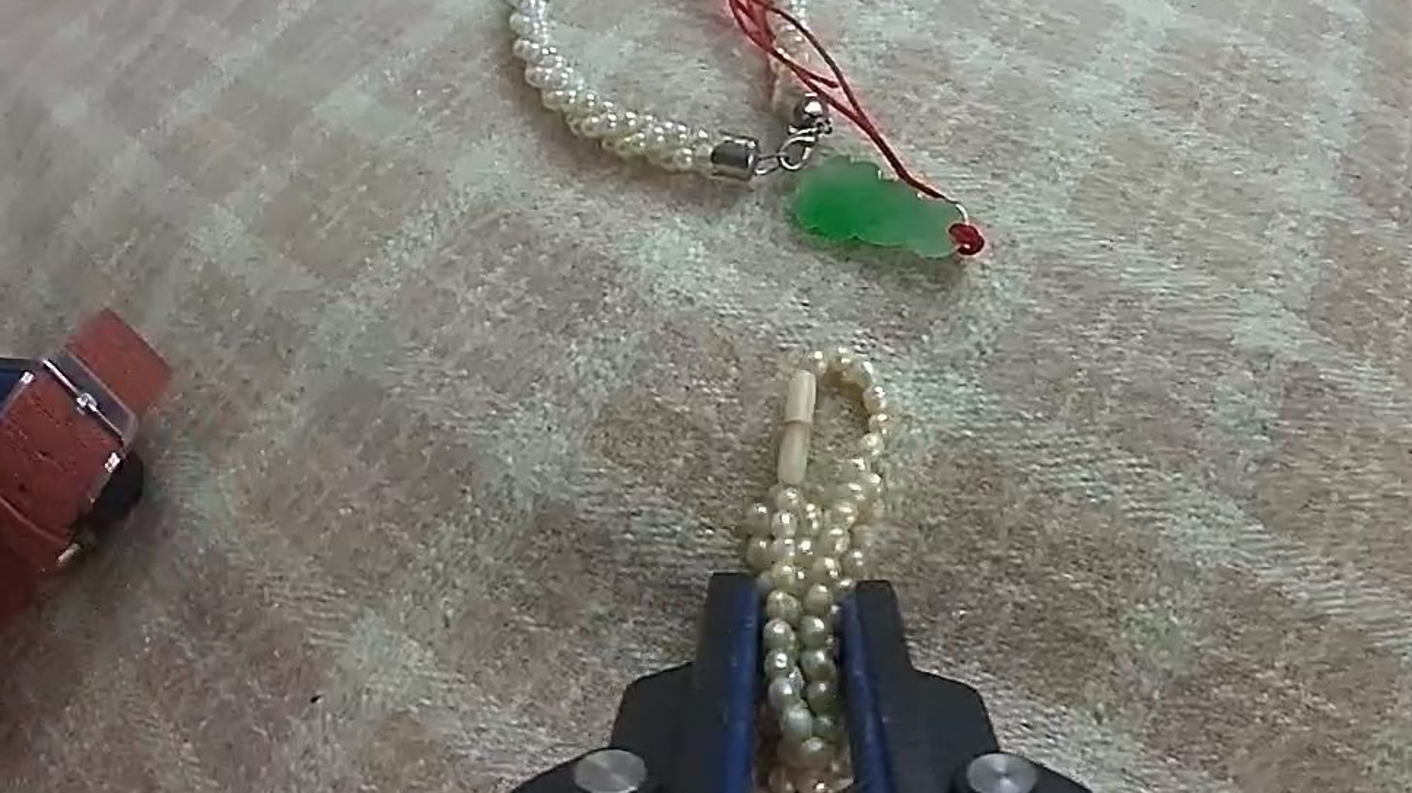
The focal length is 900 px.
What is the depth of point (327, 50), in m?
0.185
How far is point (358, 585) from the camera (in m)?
0.123
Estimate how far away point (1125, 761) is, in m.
0.109
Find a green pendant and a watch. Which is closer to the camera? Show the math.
Green pendant: pixel (874, 216), depth ≈ 15.1 cm
Watch: pixel (35, 486), depth ≈ 9.8 cm
Compare the depths: 9.8 < 15.1
Answer: watch
